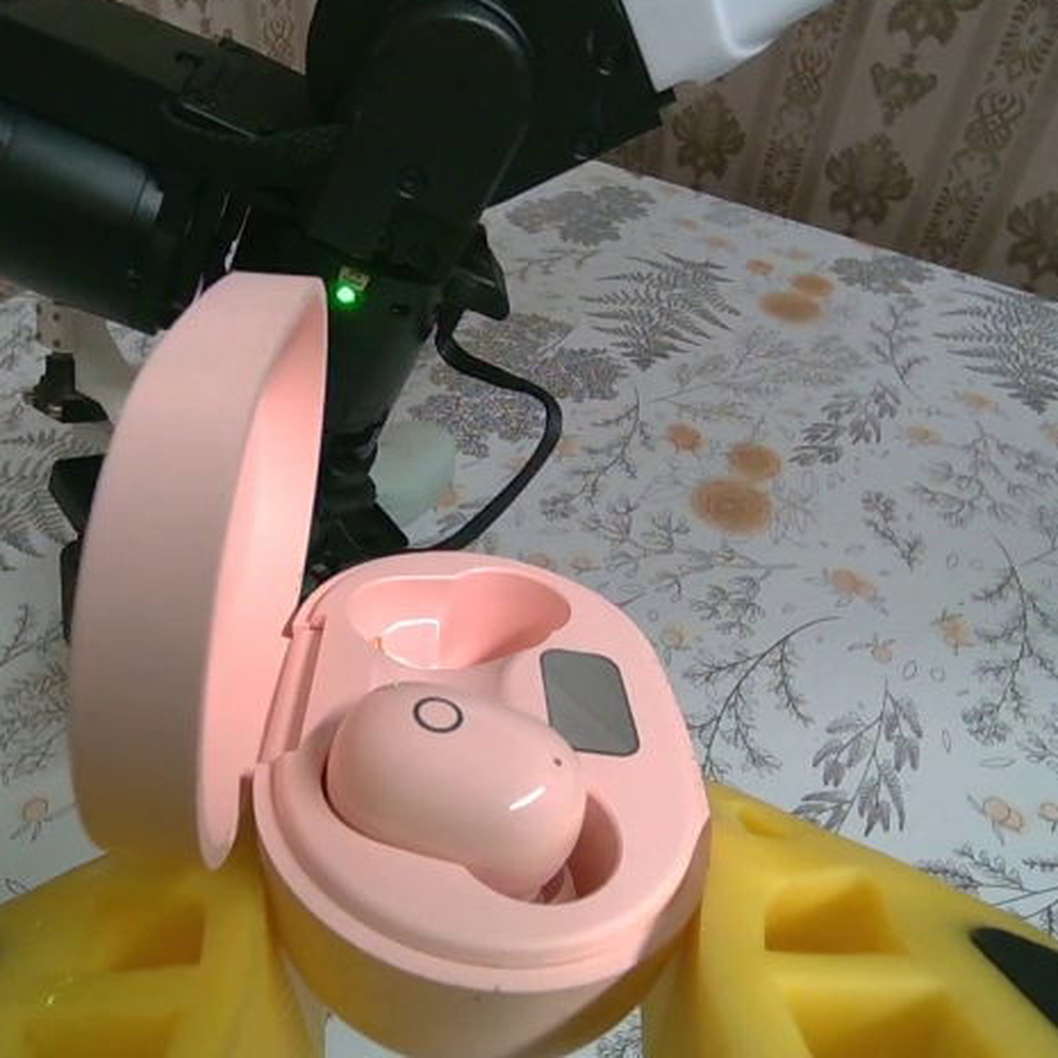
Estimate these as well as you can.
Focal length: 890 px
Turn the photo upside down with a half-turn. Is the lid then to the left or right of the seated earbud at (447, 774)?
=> right
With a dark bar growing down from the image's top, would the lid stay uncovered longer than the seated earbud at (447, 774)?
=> no
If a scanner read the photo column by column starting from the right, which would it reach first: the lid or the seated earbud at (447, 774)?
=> the seated earbud
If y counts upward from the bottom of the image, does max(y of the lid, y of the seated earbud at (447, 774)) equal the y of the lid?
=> yes
